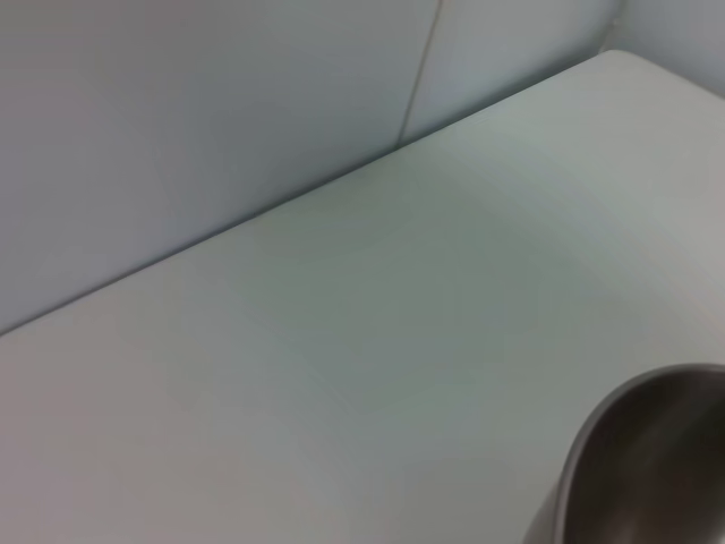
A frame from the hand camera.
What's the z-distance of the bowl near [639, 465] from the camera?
The camera sees the bowl near [639, 465] at a depth of 29.5 centimetres.
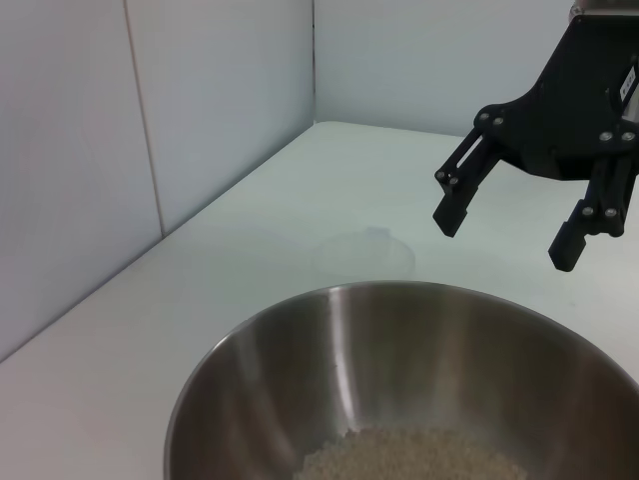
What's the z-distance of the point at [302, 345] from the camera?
The camera sees the point at [302, 345] at a depth of 36.4 centimetres.
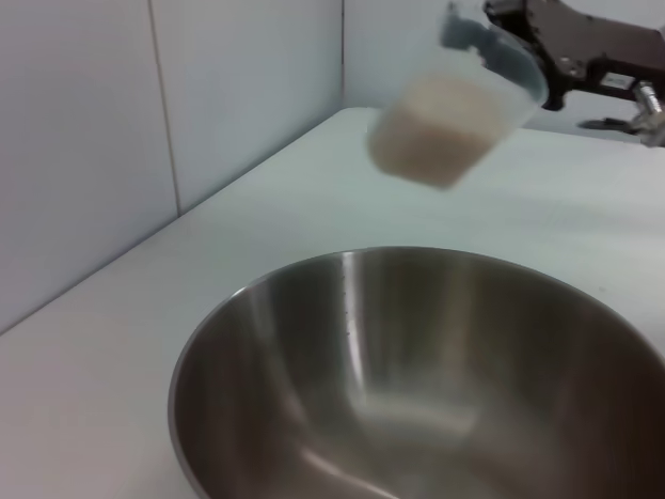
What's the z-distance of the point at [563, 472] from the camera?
The camera sees the point at [563, 472] at a depth of 33.7 centimetres.
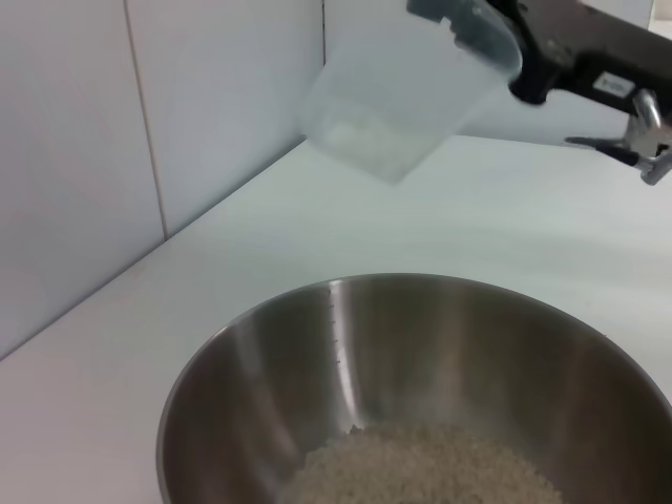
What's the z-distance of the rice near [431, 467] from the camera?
The camera sees the rice near [431, 467] at a depth of 35.8 centimetres.
